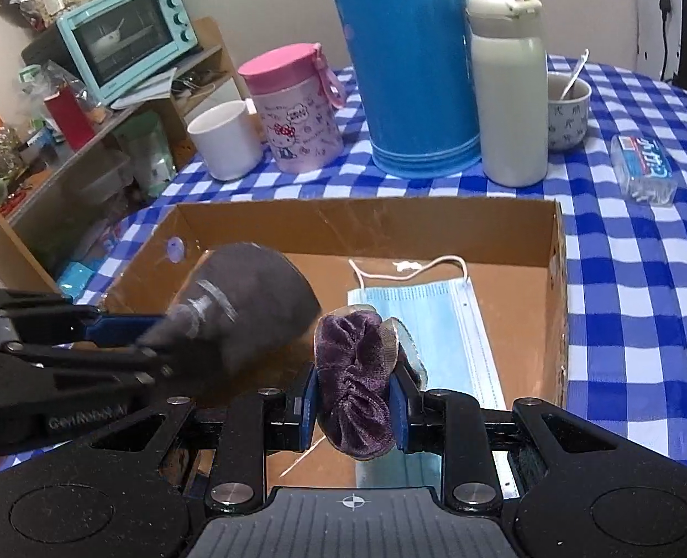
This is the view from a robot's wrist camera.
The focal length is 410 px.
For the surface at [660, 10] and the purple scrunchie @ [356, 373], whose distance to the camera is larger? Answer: surface at [660, 10]
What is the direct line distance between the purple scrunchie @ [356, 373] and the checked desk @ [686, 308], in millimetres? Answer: 271
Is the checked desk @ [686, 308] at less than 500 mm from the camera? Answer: Yep.
